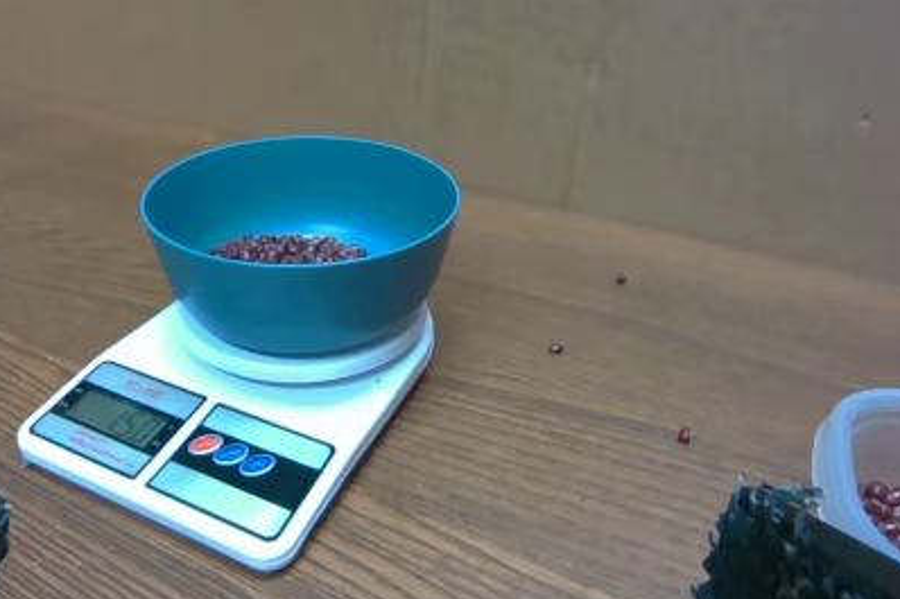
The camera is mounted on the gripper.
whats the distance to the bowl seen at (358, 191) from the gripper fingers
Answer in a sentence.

From the fingertips, the distance to the bowl seen at (358, 191) comes to 14.9 in.

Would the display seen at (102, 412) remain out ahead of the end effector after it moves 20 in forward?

No

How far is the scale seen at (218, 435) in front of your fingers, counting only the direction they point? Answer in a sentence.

Depth-wise, along the approach, the scale seen at (218, 435) lies in front of the fingers by 8.2 in.

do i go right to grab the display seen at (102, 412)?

No

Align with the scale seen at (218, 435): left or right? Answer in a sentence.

The lateral correction needed for the scale seen at (218, 435) is to the left.

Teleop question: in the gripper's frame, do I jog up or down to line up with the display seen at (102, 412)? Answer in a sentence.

In the end effector's frame, the vertical direction toward the display seen at (102, 412) is down.

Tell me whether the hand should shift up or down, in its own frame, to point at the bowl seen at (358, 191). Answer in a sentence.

In the end effector's frame, the vertical direction toward the bowl seen at (358, 191) is down.

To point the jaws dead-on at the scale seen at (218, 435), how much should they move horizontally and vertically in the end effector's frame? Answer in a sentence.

The alignment correction needed for the scale seen at (218, 435) in the gripper's frame is 2.8 in left and 5.9 in down.

